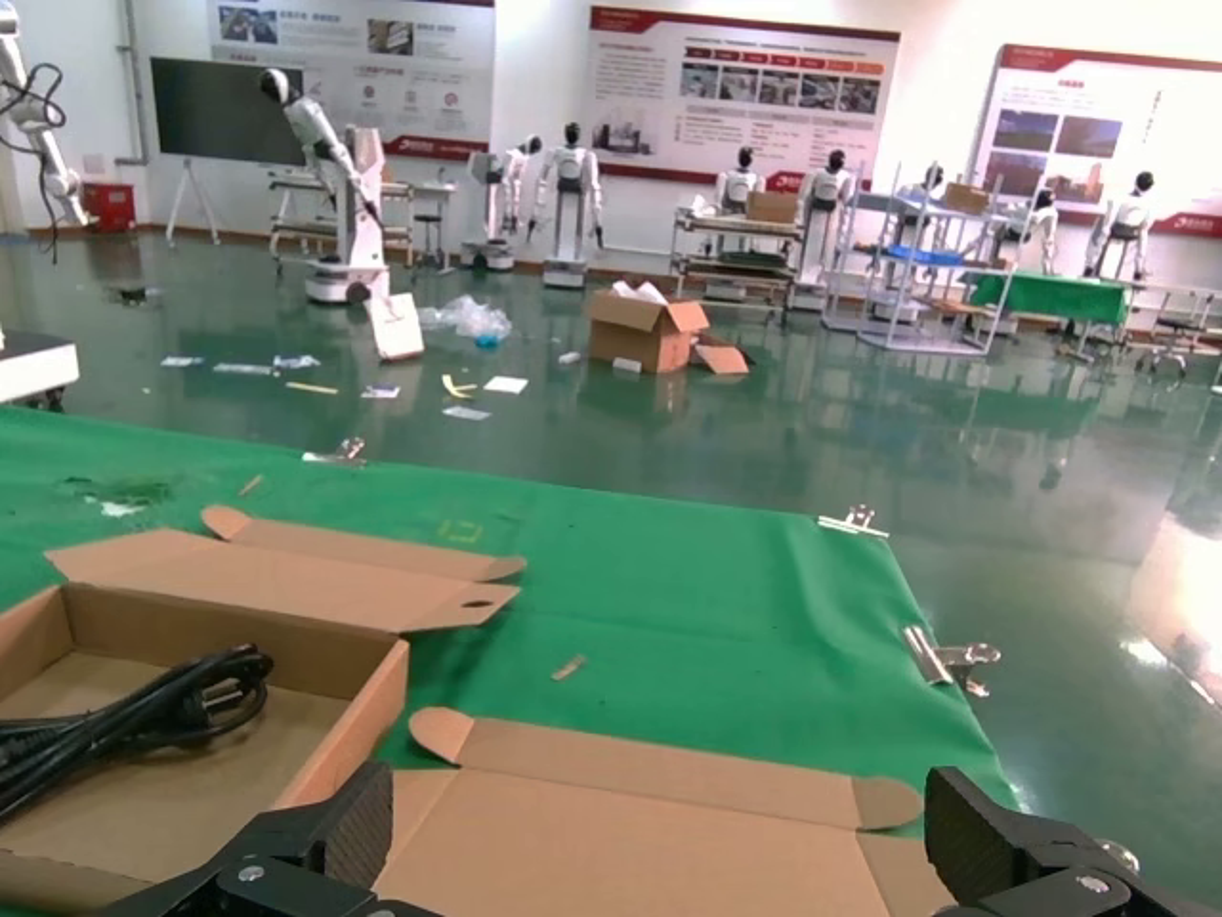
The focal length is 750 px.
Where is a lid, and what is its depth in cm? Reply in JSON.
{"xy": [163, 562], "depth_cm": 57.6}
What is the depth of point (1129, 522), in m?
3.085
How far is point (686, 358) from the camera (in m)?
4.826
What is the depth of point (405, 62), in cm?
695.4
